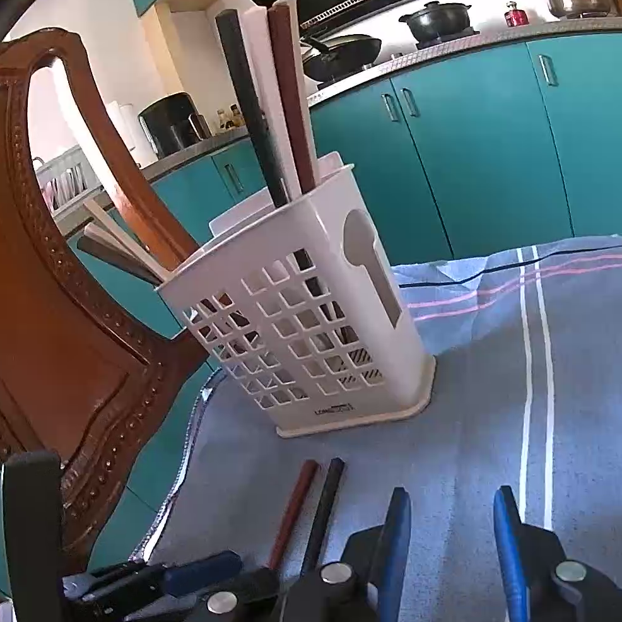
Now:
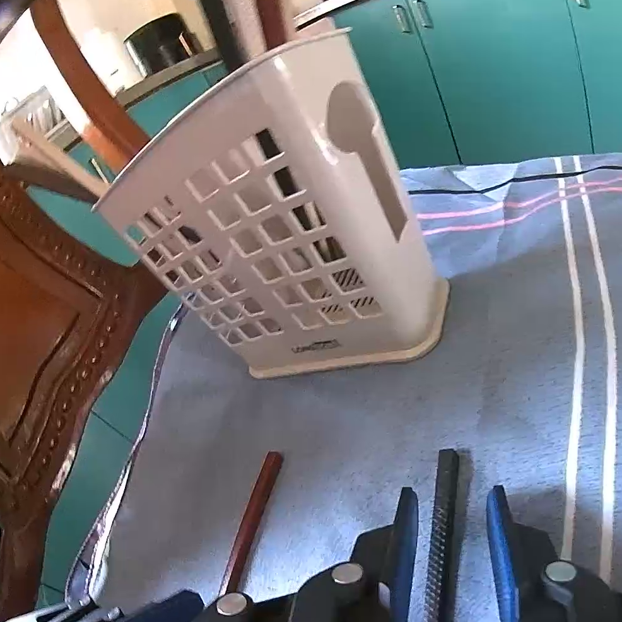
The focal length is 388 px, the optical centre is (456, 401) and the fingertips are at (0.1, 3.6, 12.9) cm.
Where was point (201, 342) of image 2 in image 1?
[236, 407]
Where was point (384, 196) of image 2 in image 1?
[384, 295]
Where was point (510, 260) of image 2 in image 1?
[481, 338]
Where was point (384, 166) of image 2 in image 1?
[383, 272]
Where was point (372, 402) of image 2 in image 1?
[377, 450]
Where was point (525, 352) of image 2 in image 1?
[491, 404]
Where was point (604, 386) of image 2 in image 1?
[545, 422]
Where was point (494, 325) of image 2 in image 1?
[469, 387]
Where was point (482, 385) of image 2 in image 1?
[460, 430]
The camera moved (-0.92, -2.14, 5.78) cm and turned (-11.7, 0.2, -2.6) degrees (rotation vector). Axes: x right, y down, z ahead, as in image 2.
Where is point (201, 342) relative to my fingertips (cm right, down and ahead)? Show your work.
Same point in image 1: (236, 407)
Lens distortion: too large to triangulate
Depth by eye ~ 23.6 cm
Right of the camera ~ -18.5 cm
Down from the camera ~ -4.3 cm
From the fingertips = (right, down, depth) - fingertips = (-18.5, -4.3, 23.6) - (0.1, 3.6, 12.9) = (-18.6, -7.9, 10.7) cm
Would closing now pinch that exact spot? no
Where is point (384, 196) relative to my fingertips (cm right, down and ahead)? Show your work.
Same point in image 1: (384, 295)
Lens distortion: too large to triangulate
Depth by eye ~ 15.0 cm
Right of the camera ~ -3.1 cm
Down from the camera ~ -8.9 cm
From the fingertips = (right, down, depth) - fingertips = (-3.1, -8.9, 15.0) - (0.1, 3.6, 12.9) = (-3.2, -12.5, 2.1) cm
Would closing now pinch that exact spot? no
